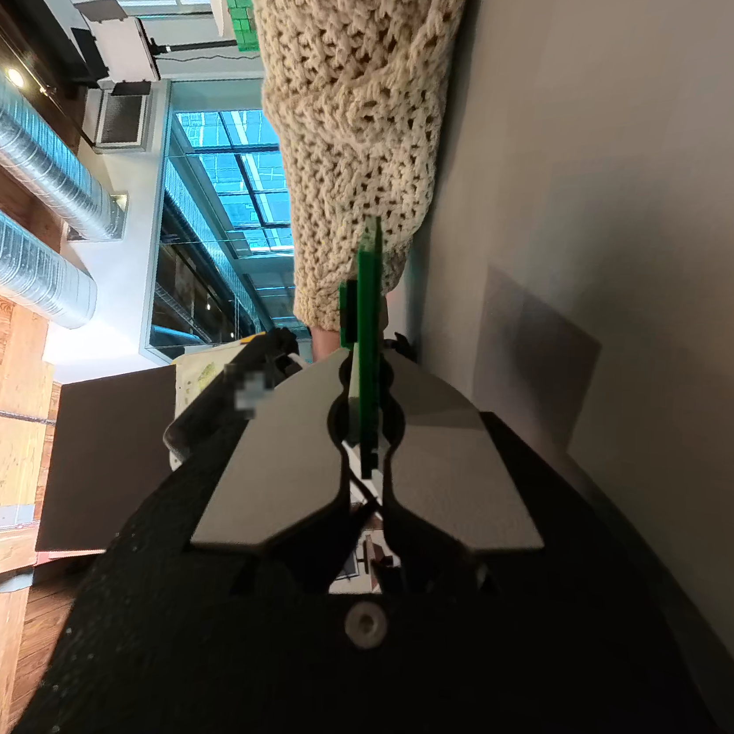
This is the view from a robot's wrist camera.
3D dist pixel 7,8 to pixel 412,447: 200.1 inches
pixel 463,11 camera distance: 5.7 inches
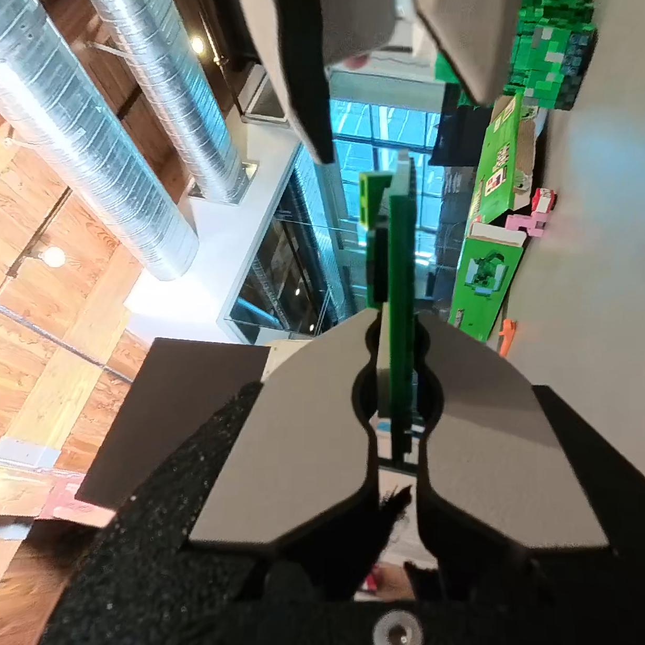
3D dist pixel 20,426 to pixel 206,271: 61.7 inches
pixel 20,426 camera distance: 122.7 inches
